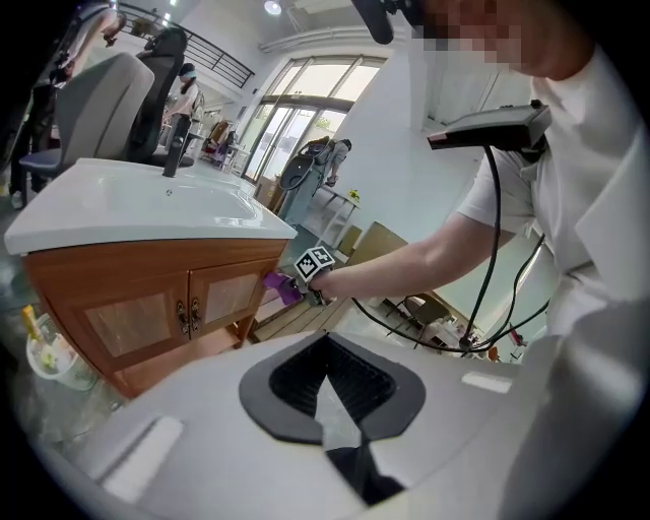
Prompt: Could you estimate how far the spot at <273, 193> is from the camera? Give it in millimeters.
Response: 2289 millimeters

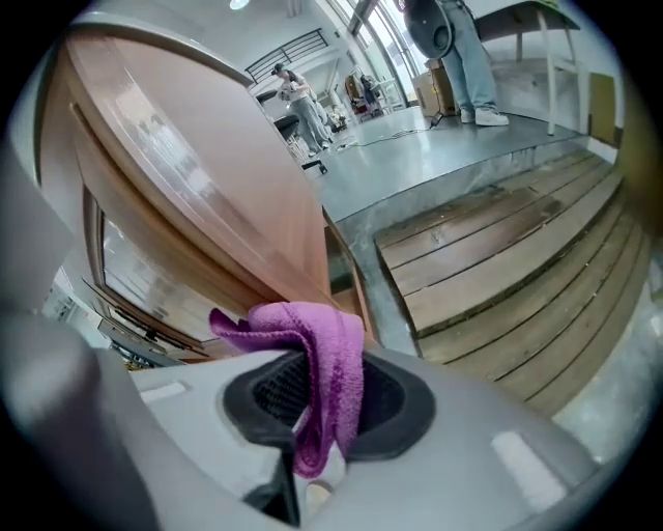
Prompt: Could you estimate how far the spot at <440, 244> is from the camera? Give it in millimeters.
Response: 403 millimeters

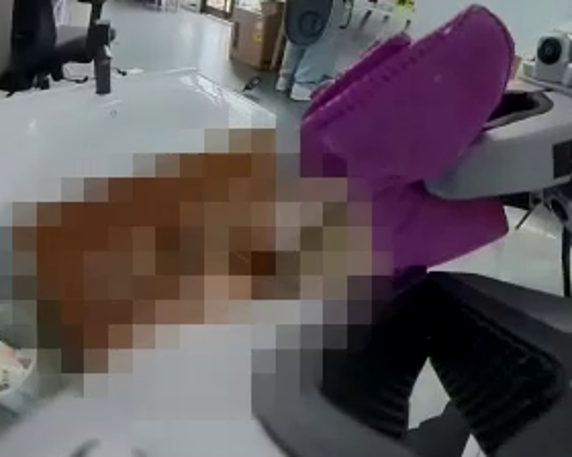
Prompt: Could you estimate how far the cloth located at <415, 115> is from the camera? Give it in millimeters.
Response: 99 millimeters

